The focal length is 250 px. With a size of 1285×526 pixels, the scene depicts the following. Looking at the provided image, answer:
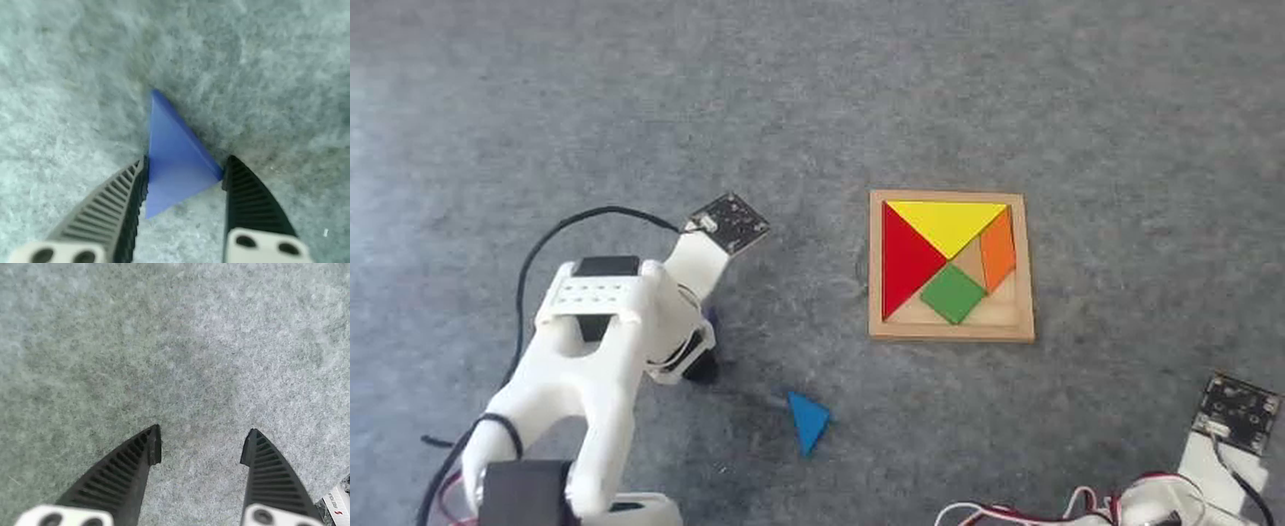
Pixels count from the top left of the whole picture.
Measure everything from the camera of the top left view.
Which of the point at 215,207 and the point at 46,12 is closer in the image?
the point at 46,12

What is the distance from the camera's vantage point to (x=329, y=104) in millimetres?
106

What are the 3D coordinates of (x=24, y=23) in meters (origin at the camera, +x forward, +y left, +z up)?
(0.101, 0.061, 0.044)

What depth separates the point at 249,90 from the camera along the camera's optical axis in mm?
105

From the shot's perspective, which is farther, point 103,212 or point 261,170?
point 261,170

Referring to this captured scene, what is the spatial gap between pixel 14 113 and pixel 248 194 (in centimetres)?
10.9

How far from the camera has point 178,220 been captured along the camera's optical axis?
0.433 ft

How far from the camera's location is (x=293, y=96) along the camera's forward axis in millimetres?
106

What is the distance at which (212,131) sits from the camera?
0.113 meters

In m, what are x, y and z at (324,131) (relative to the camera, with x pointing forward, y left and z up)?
(0.111, -0.067, 0.000)

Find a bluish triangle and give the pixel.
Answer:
[172,148]

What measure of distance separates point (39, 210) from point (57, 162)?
33mm

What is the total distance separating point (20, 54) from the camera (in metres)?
0.105

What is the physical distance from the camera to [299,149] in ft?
0.375

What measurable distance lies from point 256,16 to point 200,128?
50mm

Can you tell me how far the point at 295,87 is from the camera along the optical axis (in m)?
0.104

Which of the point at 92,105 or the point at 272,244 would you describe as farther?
the point at 92,105

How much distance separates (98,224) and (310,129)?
9.6 centimetres
